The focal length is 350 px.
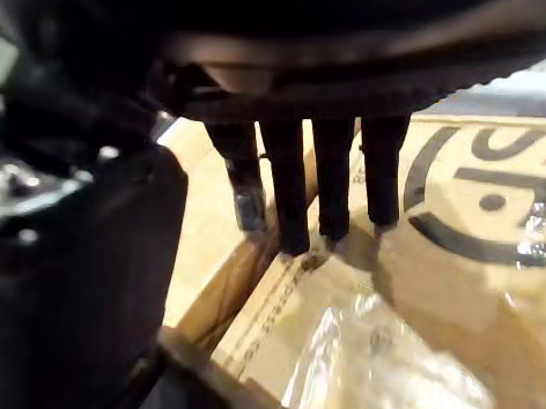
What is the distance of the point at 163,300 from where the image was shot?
0.077 meters

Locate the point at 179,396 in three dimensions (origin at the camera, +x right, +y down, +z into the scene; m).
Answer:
(-0.027, 0.057, 0.103)

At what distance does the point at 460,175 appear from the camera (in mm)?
124

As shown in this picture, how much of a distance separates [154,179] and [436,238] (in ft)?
0.300

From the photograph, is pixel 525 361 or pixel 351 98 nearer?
pixel 351 98

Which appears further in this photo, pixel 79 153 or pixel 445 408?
pixel 445 408

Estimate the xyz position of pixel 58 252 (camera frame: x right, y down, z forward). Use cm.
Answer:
(-3.0, 0.7, 4.9)

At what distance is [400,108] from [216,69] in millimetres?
35

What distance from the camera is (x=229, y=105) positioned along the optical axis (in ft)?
0.214

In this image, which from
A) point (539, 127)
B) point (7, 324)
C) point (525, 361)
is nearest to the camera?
point (7, 324)

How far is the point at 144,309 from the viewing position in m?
0.069

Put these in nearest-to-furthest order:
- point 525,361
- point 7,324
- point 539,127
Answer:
point 7,324 < point 525,361 < point 539,127

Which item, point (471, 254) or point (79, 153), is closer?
point (79, 153)

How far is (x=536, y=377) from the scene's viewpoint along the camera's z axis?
3.39 inches

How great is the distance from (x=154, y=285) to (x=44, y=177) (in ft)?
0.098

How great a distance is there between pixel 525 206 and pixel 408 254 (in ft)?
0.127

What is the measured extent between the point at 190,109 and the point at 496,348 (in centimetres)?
9.6

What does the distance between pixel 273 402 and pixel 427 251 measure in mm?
66

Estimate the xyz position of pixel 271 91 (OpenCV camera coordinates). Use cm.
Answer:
(0.0, -1.9, 6.0)

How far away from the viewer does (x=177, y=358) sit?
99 millimetres

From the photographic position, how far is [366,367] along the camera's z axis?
0.350 ft

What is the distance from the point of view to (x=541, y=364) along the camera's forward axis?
85 mm

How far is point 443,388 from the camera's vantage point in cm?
9.8
